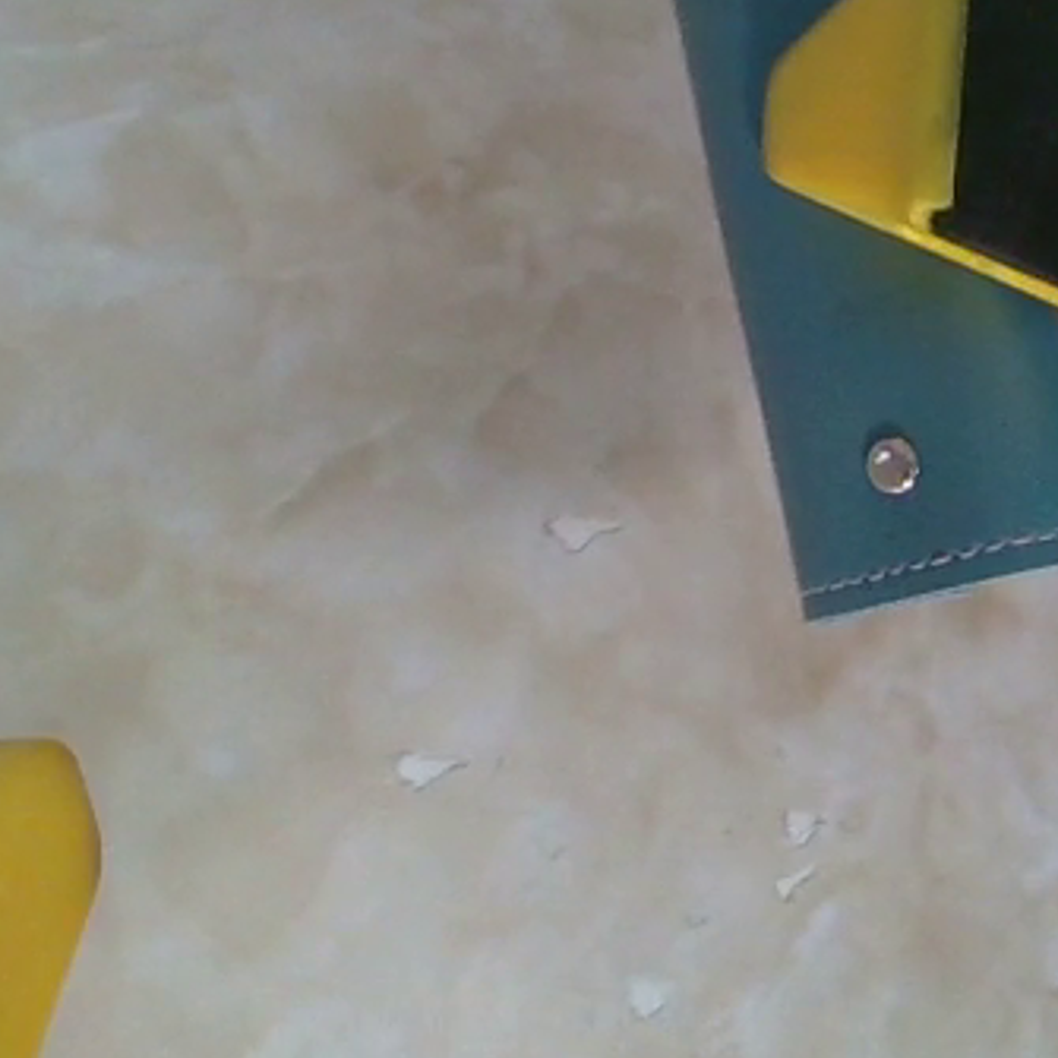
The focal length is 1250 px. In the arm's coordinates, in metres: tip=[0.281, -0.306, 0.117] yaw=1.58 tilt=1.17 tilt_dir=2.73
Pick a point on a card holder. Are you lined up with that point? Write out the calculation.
Card holder: at (879, 292)
Spot straight below the gripper: (160, 926)
Gap right in the picture ≈ 0.030 m
Gap up in the picture ≈ 0.063 m
Picture right, in the arm's axes = (cos(yaw), sin(yaw)) = (cos(1.58), sin(1.58)) = (-0.009, 1.000)
Picture up, in the arm's axes = (-sin(yaw), cos(yaw)) = (-1.000, -0.009)
Move = gap right * picture right + gap up * picture up = 0.030 * (-0.009, 1.000) + 0.063 * (-1.000, -0.009) = (-0.063, 0.029) m
Goal = tip + move = (0.281, -0.306) + (-0.063, 0.029) = (0.218, -0.277) m
Distance to move = sqrt((-0.063)^2 + 0.029^2) = 0.069 m
Lined up (within 0.02 m)? 0.069 >= 0.02, so no
